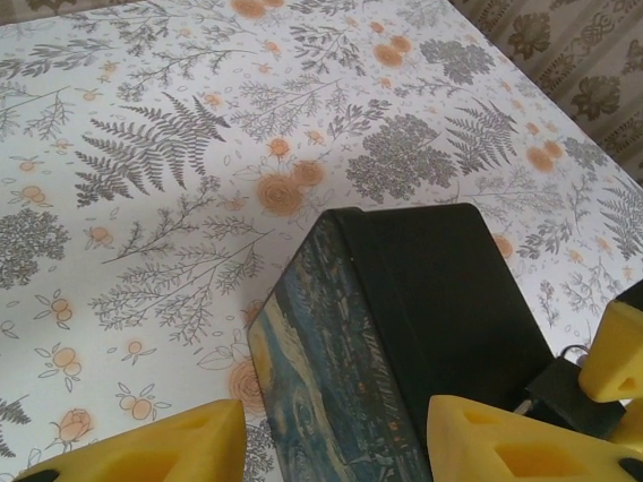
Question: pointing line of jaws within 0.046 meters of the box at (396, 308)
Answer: Yes.

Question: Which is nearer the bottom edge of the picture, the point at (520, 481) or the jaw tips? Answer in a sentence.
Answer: The point at (520, 481) is nearer the bottom of the picture than the jaw tips.

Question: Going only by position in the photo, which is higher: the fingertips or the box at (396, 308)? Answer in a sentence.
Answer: In the photo, the box at (396, 308) appears higher than the fingertips.

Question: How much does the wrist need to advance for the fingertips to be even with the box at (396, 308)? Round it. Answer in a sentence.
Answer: Measured along the approach axis, the fingertips are short of the box at (396, 308) by 0.08 meters.

